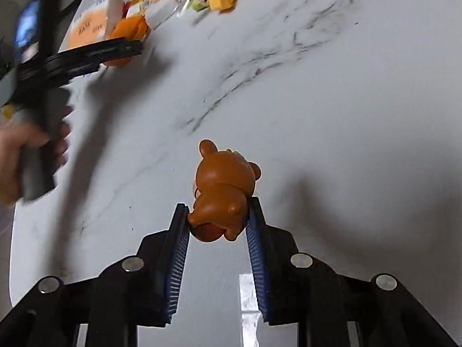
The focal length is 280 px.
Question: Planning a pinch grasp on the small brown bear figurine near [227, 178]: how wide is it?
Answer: 2.4 centimeters

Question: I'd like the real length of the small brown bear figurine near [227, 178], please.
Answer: 4.2 centimeters

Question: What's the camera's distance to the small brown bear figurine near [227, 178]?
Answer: 12.7 centimeters

